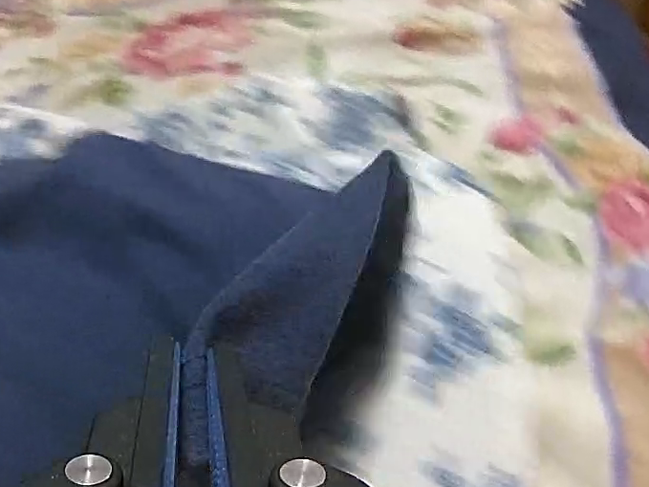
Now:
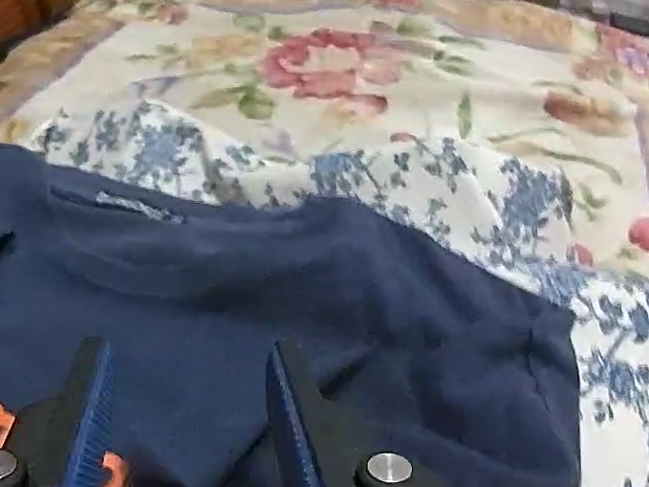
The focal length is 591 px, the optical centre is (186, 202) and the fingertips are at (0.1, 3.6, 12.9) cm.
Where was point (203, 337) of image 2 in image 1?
out of view
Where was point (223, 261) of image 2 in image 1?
out of view
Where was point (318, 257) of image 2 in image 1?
[87, 187]
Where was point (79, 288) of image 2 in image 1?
out of view
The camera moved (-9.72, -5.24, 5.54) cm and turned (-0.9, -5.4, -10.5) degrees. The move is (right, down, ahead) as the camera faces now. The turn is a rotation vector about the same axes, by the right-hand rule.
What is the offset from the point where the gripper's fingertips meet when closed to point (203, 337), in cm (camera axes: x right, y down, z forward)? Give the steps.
Same point in image 1: out of view, so can't triangulate
Depth by eye ≈ 25.6 cm
Right of the camera ≈ 0.7 cm
Down from the camera ≈ 6.0 cm
From the fingertips = (right, down, depth) − fingertips = (0.7, 6.0, 25.6) − (0.1, 3.6, 12.9) = (0.6, 2.4, 12.7) cm
Between the fingers? no
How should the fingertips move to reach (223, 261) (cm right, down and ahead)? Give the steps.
Same point in image 1: out of view, so can't triangulate
Depth by eye ≈ 27.5 cm
Right of the camera = (x − centre x) × depth / focal length = (223 − 186) × 27.5 / 591 = 1.7 cm
Down from the camera = (y − centre y) × depth / focal length = (261 − 202) × 27.5 / 591 = 2.7 cm
From the fingertips = (right, down, depth) − fingertips = (1.7, 2.7, 27.5) − (0.1, 3.6, 12.9) = (1.6, -0.9, 14.6) cm
Between the fingers? no
